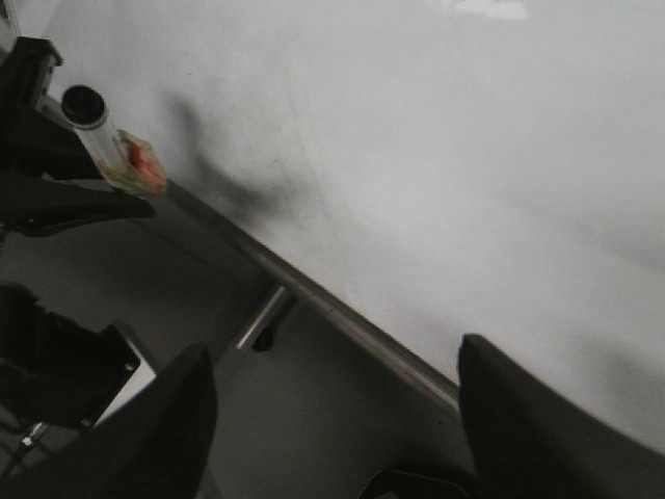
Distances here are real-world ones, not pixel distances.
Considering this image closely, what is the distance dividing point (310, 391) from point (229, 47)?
3.894 ft

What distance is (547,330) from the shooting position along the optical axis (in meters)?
0.208

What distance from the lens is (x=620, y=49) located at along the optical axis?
0.502 feet

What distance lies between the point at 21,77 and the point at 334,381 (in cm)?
119.7

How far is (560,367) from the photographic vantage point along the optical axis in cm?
20.9

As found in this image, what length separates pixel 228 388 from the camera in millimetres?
1534

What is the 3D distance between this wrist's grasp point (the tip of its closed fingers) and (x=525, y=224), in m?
0.114

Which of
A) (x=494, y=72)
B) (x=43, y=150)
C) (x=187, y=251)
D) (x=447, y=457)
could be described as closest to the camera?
(x=494, y=72)

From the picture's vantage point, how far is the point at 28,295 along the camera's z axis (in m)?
0.466

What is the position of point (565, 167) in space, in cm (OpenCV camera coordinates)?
(7.9, -2.4, 17.7)

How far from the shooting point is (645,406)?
18.5 cm

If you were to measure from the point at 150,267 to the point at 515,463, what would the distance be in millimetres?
1355

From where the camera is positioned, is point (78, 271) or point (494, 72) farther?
point (78, 271)

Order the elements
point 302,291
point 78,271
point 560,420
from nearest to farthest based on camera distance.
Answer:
point 560,420 < point 302,291 < point 78,271

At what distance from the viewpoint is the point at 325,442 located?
1300 millimetres

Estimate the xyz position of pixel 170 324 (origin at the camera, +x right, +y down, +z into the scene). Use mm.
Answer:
(-474, 246, 1461)

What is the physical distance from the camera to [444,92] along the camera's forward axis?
206mm

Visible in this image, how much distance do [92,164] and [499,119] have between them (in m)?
0.210

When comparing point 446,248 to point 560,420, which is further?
point 446,248

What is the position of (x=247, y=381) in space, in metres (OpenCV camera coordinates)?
(-0.263, 0.421, 1.508)

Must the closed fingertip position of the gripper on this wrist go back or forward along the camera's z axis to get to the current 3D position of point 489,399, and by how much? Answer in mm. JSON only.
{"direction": "back", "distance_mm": 21}

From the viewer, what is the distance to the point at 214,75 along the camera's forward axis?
354mm

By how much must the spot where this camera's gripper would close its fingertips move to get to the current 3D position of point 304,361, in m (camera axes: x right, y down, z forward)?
(-0.090, 0.314, 1.317)

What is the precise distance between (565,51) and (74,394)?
515mm

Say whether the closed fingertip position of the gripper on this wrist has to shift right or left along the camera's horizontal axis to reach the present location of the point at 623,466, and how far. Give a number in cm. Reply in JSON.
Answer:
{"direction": "right", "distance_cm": 3.6}

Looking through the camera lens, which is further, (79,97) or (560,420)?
(79,97)

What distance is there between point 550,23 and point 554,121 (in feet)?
0.103
